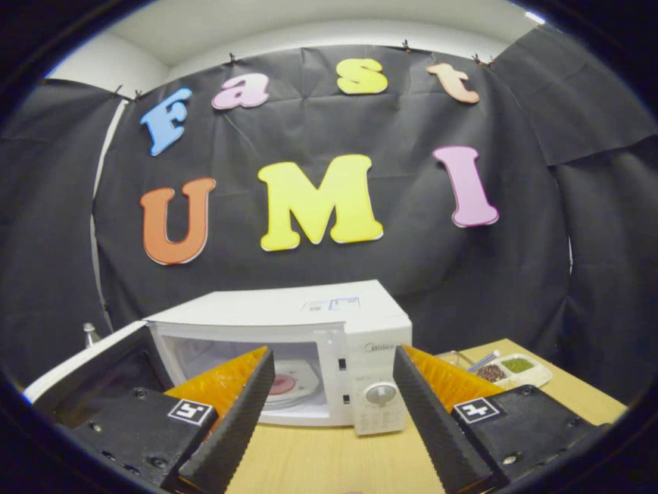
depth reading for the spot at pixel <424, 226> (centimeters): 66
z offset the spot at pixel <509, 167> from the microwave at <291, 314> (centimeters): 29
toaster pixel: no toaster in this image
